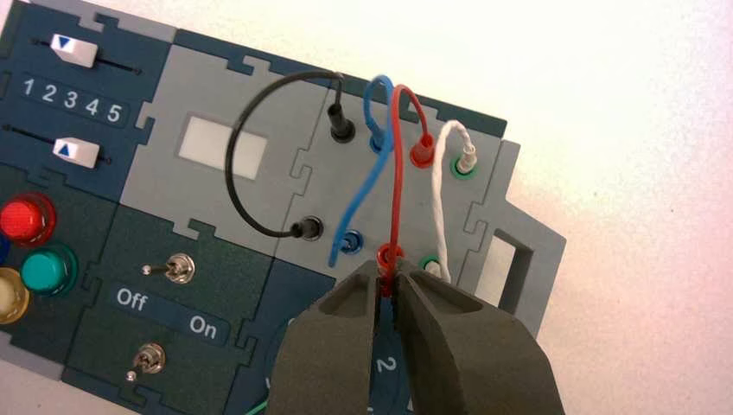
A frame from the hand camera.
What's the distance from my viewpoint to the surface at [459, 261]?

approximately 19.5 cm

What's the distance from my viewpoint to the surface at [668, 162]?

approximately 27.0 cm

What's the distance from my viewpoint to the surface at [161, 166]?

approximately 21.3 cm

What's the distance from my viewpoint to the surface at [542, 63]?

approximately 28.2 cm

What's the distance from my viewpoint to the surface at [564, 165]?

approximately 27.6 cm

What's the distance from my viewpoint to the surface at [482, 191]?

approximately 19.6 cm

